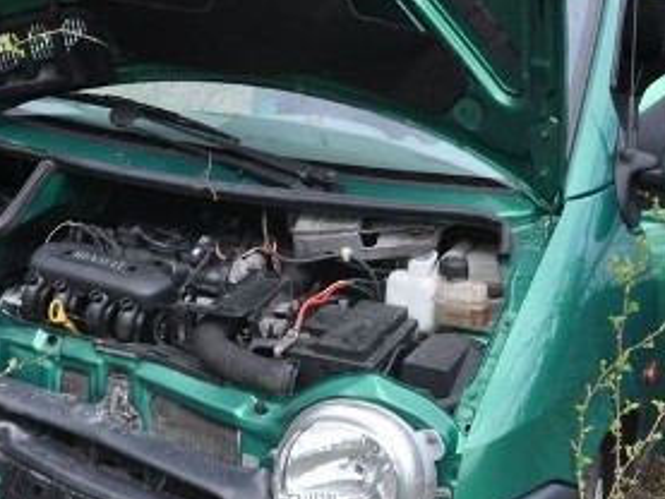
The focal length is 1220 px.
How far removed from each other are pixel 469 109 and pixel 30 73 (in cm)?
128

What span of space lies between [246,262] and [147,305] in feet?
1.00

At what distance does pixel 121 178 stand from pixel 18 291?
41 cm

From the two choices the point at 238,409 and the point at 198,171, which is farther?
the point at 198,171

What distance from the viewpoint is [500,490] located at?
237cm

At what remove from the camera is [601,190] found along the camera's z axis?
2.86m

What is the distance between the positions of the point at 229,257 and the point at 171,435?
1.89 feet

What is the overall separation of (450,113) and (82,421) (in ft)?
3.65

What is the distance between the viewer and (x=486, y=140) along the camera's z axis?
2.89 m

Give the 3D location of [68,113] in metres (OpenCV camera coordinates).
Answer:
(-0.74, -0.38, 3.42)

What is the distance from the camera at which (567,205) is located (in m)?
2.76

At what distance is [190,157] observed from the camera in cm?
314

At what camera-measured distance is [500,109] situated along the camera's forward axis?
2.80 metres

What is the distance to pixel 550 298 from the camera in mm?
2566

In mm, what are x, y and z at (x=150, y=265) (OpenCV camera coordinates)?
(-456, 38, 3046)

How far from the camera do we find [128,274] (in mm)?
2968

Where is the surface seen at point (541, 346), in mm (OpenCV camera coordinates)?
(427, 198, 2495)

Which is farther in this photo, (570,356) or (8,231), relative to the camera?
(8,231)

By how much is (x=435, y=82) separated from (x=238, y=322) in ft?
2.43

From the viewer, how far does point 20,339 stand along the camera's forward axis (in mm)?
2882

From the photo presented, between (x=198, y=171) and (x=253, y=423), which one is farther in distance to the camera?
(x=198, y=171)
